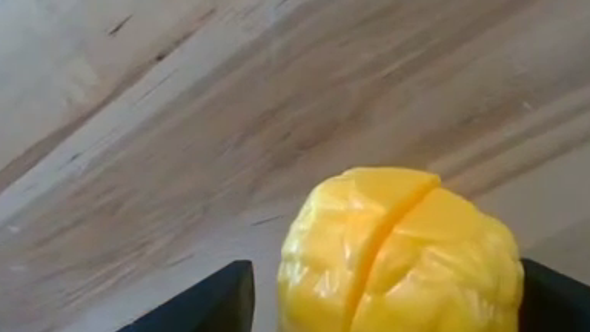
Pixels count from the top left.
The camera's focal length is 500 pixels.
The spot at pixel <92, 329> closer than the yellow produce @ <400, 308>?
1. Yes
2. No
2
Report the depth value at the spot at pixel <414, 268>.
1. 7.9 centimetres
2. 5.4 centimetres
1
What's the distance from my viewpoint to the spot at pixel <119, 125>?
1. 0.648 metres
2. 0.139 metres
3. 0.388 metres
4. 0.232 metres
2
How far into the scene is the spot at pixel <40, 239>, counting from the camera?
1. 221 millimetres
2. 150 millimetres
2
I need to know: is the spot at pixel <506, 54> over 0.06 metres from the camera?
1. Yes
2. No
1
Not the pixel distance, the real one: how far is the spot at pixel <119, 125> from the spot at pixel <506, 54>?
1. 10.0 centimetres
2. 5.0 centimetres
1
